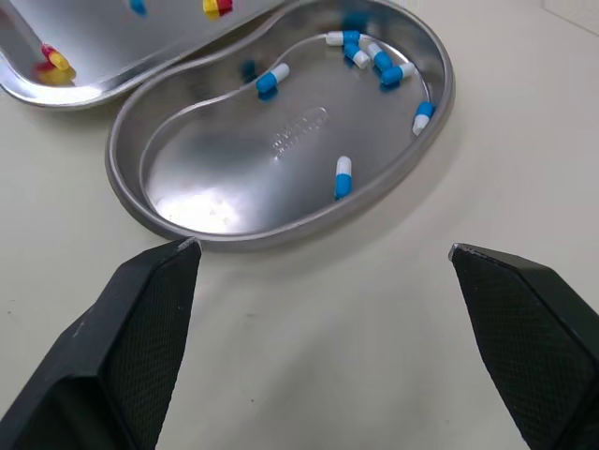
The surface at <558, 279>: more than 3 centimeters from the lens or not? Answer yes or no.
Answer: yes
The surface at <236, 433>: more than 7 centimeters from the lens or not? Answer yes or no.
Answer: yes
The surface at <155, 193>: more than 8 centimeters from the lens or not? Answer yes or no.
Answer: yes
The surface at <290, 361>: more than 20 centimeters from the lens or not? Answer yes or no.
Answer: no
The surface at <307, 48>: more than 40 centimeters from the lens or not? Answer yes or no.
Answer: no
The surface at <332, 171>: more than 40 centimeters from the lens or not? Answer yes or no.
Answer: no
